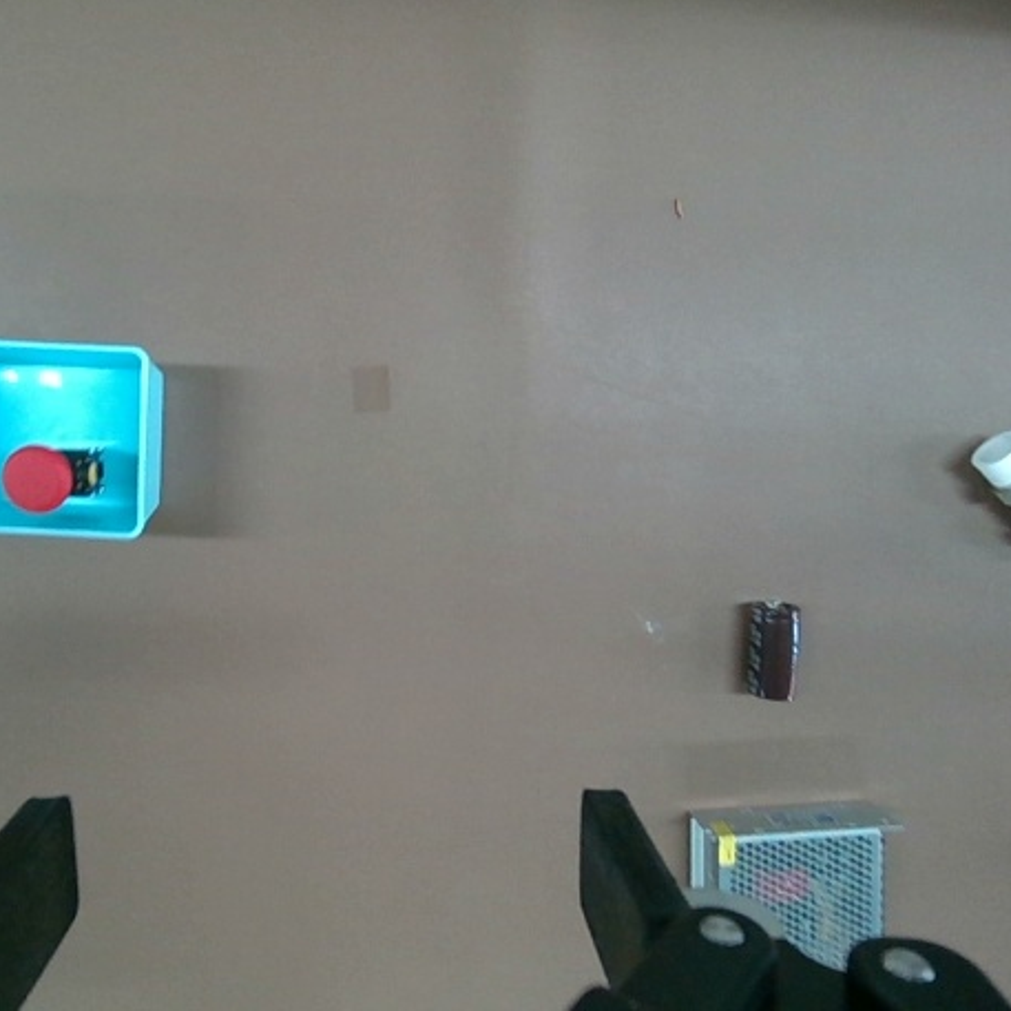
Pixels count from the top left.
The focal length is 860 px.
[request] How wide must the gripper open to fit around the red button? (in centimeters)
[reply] about 3.7 centimeters
